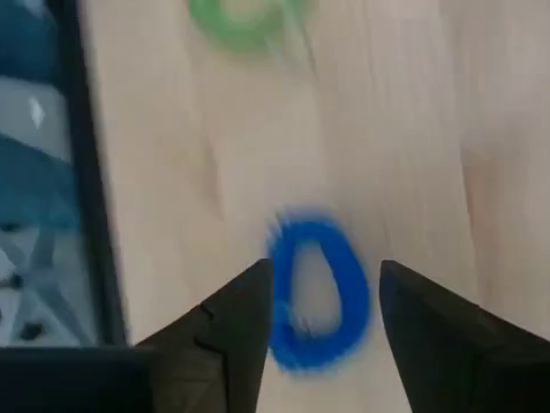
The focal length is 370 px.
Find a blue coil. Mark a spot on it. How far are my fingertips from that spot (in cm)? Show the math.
Where the fingertips would meet: at (334, 273), depth ~ 10.9 cm
Blue coil: at (304, 351), depth ~ 13.5 cm
Ahead = object depth - fingertip depth = 13.5 - 10.9 = 2.6 cm
Right of the fingertips ~ -0.8 cm
Down from the fingertips ~ 3.3 cm
Straight-line distance = sqrt(ahead**2 + right**2 + down**2) = sqrt(2.6**2 + (-0.8)**2 + 3.3**2) = 4.3 cm
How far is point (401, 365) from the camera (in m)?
0.090
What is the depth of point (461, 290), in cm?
12.6
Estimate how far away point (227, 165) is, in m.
0.151
